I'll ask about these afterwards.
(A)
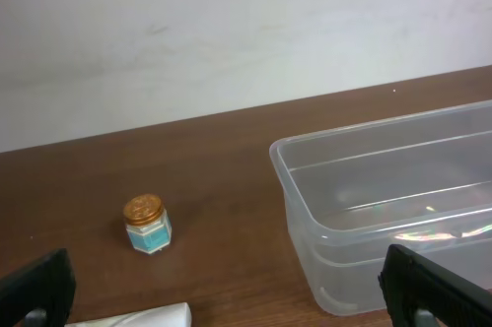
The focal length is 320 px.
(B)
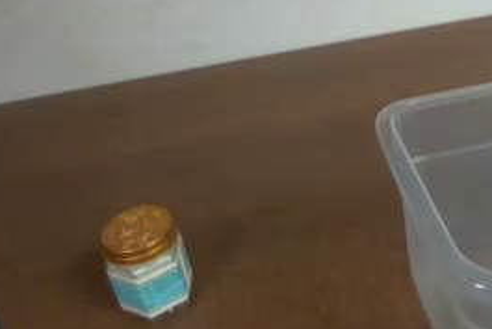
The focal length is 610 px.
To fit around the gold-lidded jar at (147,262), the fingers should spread 0.043 m.
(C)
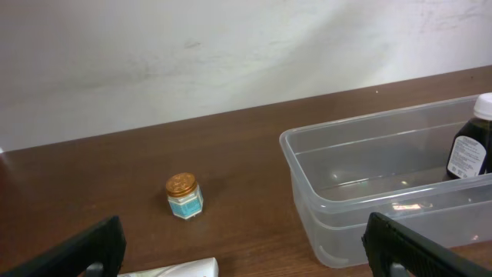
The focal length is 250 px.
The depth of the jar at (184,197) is 0.314 m.
